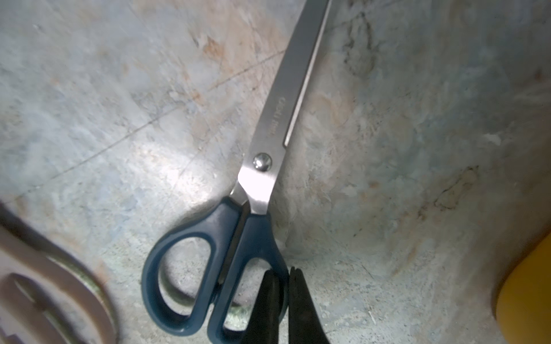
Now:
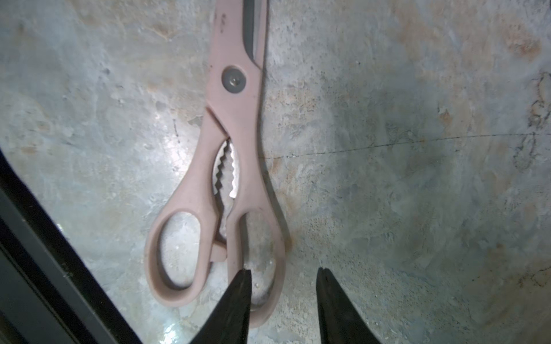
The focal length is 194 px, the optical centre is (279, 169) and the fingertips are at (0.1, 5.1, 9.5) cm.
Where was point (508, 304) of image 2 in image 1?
[414, 243]
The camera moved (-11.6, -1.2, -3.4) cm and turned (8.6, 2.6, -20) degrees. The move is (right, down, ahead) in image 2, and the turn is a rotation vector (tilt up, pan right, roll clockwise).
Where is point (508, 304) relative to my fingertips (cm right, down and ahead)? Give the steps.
Match in image 1: (414, 243)
Lens distortion: small
Corrected for the turn = (414, 243) rotated by (-8.6, -2.6, 20) degrees = (373, 320)
Shift in x = 373 − 508 = -135 px
Pixels from centre = 373 − 279 = 94 px
Depth = (focal length × move right − pixels from centre × move ahead) / shift = (194 × (-11.6) − 94 × (-3.4)) / (-135) = (-2250.4 − (-319.6)) / (-135) = -1930.8 / (-135) = 14.3 cm
Right of the camera ≈ 16.9 cm
Down from the camera ≈ 9.4 cm
From the fingertips = (right, down, depth) − fingertips = (16.9, 9.4, 14.3) − (0.1, 5.1, 9.5) = (16.8, 4.3, 4.8) cm
Would the fingertips close on that exact spot? no
